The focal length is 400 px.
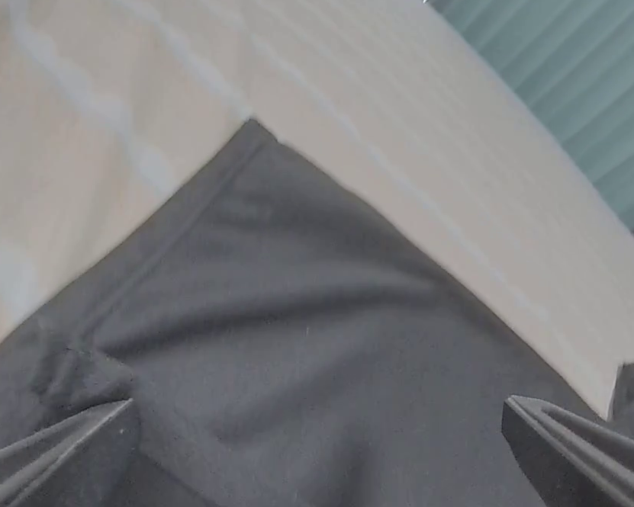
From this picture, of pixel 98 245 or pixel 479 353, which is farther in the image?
pixel 479 353

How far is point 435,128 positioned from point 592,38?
1304mm

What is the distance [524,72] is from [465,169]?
4.109 ft

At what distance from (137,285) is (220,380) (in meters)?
0.042

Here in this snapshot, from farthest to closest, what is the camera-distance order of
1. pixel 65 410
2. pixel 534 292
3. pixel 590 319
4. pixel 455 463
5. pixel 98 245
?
pixel 590 319, pixel 534 292, pixel 455 463, pixel 98 245, pixel 65 410

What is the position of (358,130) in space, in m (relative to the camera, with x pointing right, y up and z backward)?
(0.032, 0.092, -0.288)

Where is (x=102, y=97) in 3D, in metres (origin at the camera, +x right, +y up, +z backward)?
(-0.097, 0.069, -0.157)

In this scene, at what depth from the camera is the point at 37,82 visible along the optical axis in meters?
0.139

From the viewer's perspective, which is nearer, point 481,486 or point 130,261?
point 130,261

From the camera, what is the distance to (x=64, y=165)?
13.2 cm

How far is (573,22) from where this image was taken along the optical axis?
3.707 ft

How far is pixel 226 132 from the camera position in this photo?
19.8cm

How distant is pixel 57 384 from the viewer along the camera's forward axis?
0.318 ft

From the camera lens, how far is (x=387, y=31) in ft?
1.696

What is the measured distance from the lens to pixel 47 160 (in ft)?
0.422

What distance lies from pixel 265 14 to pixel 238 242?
247 millimetres

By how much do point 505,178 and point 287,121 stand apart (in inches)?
13.79

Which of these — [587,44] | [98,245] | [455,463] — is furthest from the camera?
[587,44]

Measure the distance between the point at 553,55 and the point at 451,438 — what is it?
1.549m

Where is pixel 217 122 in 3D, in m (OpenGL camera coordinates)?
(-0.052, 0.068, -0.196)

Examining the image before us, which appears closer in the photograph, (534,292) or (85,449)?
(85,449)

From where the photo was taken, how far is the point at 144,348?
118 mm

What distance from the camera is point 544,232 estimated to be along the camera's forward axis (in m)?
0.460
